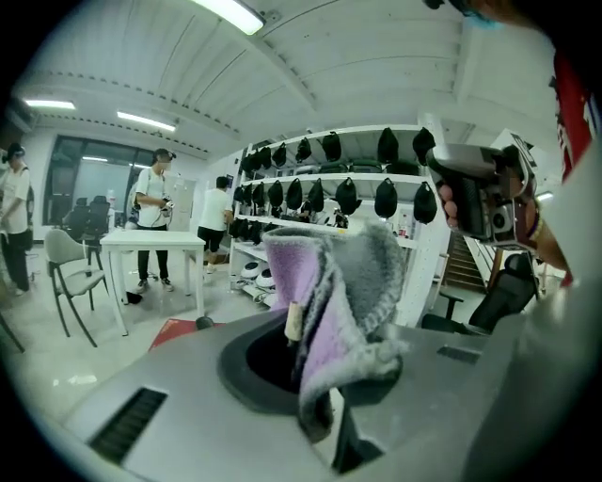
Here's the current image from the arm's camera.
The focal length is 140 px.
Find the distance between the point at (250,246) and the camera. 1.67m
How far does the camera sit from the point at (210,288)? 1.69m
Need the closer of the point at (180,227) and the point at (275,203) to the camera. the point at (275,203)
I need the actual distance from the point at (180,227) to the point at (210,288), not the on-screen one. 2.83m
